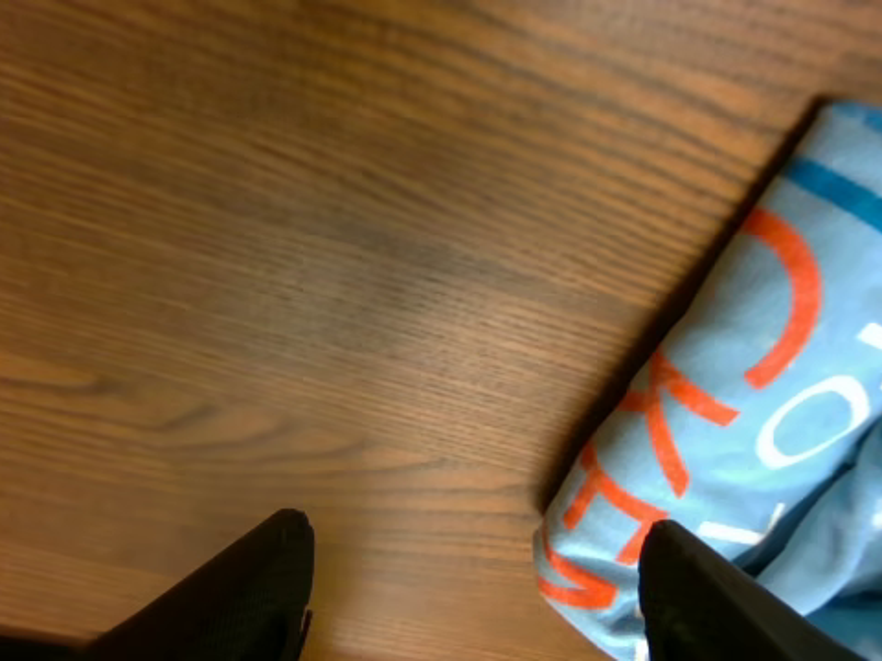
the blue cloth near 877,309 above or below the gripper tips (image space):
above
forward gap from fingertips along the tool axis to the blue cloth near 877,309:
3.3 in
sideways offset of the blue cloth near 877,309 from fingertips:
4.5 in to the right
